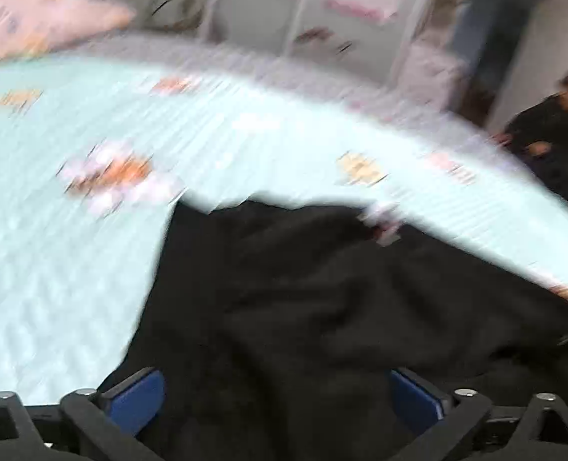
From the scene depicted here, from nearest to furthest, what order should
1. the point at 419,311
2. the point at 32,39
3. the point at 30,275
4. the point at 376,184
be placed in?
the point at 30,275
the point at 419,311
the point at 376,184
the point at 32,39

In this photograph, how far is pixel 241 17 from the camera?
225.8 cm

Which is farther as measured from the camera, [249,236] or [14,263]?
[249,236]

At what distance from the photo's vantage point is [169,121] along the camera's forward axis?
0.54 metres

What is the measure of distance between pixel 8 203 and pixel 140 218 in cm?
13.6

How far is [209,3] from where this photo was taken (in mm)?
2194

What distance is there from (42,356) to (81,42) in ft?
4.78

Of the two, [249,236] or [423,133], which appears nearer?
[249,236]

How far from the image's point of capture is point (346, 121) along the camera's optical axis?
835 mm

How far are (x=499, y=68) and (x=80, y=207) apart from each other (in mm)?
3917

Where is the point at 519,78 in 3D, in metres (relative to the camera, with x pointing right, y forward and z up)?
(2.077, 2.689, 1.440)

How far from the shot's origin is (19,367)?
16.1 cm

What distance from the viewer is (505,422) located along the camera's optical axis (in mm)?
78

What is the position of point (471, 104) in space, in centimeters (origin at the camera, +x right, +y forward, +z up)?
(186.1, 330.4, 131.6)

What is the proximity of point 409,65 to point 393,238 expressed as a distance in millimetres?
2479

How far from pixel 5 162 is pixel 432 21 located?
3.25 metres

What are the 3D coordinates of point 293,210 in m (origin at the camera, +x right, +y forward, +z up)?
(0.009, 0.348, 0.019)

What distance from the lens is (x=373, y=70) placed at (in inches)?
95.53

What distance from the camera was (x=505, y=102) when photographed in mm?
2884

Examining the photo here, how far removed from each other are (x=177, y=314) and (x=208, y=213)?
4.19 inches

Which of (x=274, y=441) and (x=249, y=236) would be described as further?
(x=249, y=236)

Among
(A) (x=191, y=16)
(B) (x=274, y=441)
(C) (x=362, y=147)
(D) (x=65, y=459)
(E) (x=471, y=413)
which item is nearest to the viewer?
(D) (x=65, y=459)

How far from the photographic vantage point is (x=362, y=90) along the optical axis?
1.51 meters
